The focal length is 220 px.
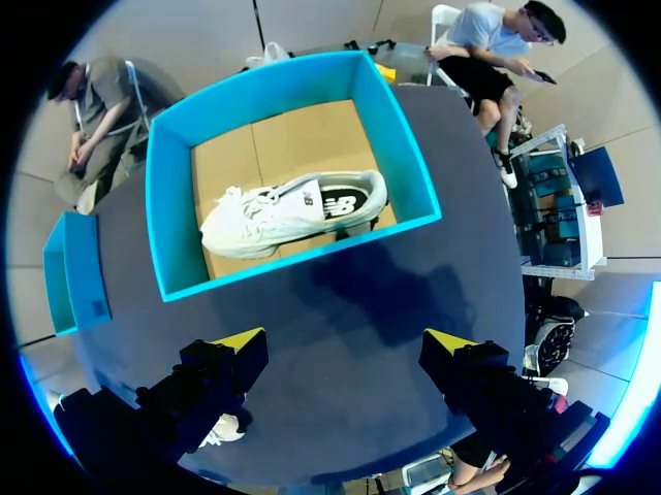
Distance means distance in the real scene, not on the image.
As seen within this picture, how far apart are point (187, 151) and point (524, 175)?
1.541 meters

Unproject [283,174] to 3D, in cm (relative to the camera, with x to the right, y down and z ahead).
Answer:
(-10.9, -14.0, 35.7)

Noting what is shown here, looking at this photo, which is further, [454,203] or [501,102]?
[501,102]

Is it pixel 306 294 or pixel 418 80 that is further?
pixel 418 80

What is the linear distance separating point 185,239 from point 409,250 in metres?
0.392

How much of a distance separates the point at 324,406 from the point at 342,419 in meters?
0.054

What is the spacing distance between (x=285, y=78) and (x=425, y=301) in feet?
1.538

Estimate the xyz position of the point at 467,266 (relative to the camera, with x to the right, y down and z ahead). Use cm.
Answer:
(25.1, 2.7, 39.8)

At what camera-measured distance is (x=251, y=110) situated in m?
0.311

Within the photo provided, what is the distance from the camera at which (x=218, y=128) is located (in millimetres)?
316

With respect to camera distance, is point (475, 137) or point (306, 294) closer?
point (306, 294)

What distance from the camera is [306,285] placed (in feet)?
1.193

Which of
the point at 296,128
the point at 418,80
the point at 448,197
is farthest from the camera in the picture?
the point at 418,80

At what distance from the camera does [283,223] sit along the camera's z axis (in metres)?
0.257

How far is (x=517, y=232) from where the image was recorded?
1118mm

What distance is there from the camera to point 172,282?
0.229 m

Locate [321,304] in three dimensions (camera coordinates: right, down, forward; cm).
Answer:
(-4.0, 8.8, 36.6)

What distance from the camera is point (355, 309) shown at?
372 millimetres

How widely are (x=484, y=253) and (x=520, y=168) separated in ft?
3.456

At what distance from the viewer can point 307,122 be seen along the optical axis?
35.9 cm

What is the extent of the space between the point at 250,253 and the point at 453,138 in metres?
0.481

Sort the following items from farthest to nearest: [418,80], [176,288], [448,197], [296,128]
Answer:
[418,80] → [448,197] → [296,128] → [176,288]

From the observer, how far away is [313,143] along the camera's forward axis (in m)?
0.362
